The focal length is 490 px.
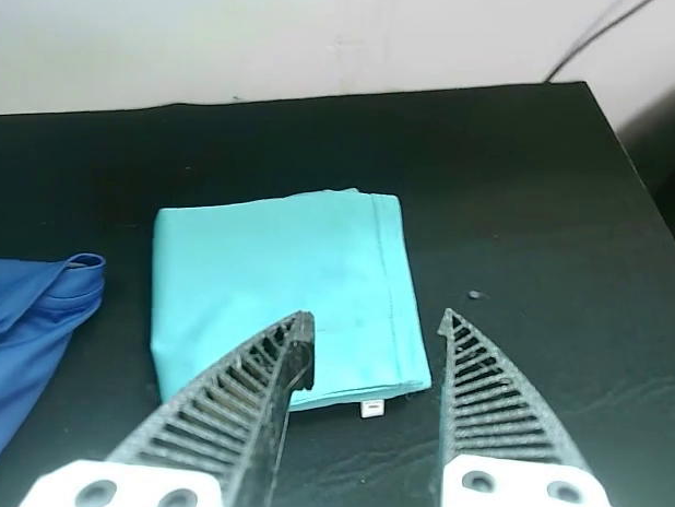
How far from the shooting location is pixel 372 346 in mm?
327

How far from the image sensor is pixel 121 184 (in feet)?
1.229

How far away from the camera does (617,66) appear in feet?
1.650

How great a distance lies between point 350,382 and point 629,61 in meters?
0.439

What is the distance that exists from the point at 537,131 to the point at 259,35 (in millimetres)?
262

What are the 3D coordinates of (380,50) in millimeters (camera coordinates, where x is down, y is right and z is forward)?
(-169, 36, 415)

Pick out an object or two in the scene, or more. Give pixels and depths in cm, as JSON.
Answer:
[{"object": "teal shirt", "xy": [273, 278], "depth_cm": 33.8}]

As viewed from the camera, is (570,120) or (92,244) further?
(570,120)

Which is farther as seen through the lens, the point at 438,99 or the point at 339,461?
the point at 438,99

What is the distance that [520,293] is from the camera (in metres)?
0.382

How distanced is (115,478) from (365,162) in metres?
0.363

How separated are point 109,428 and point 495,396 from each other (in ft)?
0.908

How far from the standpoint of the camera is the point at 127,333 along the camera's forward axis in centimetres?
32.8

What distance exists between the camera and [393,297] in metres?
0.345

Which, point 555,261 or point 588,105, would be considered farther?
point 588,105

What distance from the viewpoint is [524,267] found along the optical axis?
0.393 meters

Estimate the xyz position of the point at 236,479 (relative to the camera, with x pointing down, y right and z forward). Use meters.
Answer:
(0.037, -0.016, 0.081)

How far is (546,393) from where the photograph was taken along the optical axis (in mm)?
351
